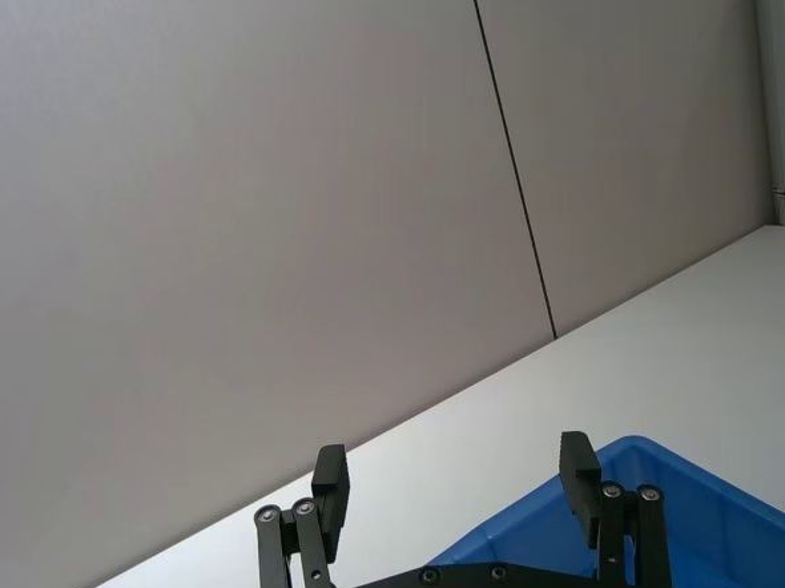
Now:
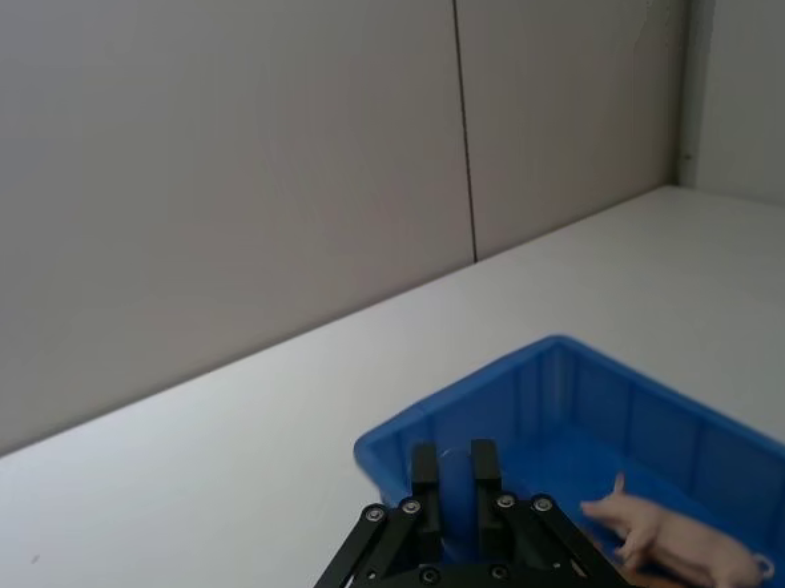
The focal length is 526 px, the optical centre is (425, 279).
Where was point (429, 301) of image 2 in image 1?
[507, 387]
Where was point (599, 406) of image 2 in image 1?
[689, 518]
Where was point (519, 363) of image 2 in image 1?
hidden
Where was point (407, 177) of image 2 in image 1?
[471, 264]
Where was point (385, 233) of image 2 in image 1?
[455, 322]
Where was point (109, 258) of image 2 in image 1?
[196, 382]
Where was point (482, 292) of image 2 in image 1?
[563, 372]
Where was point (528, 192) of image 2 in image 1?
[604, 258]
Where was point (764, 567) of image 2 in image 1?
out of view
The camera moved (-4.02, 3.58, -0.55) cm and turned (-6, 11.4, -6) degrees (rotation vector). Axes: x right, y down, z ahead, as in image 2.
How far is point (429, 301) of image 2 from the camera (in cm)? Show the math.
Same point in image 1: (507, 387)
Lens distortion: small
With the camera's turn undone = (507, 387) rotated by (6, -11.4, 6) degrees = (393, 332)
Parallax in x = 393 - 429 = -36 px
Pixels from centre = 393 - 425 = -32 px
Depth = (focal length * move right - pixels from centre * move ahead) / parallax = (526 * (-4.02) - (-32) * (-0.55)) / (-36) = (-2114.52 - 17.6) / (-36) = -2132.12 / (-36) = 59.2 cm
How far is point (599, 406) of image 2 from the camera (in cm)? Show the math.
Same point in image 1: (689, 518)
Lens distortion: small
With the camera's turn undone = (689, 518) rotated by (6, -11.4, 6) degrees = (541, 459)
Parallax in x = 541 - 599 = -58 px
Pixels from centre = 541 - 425 = 116 px
Depth = (focal length * move right - pixels from centre * move ahead) / parallax = (526 * (-4.02) - 116 * (-0.55)) / (-58) = (-2114.52 - (-63.8)) / (-58) = -2050.72 / (-58) = 35.4 cm
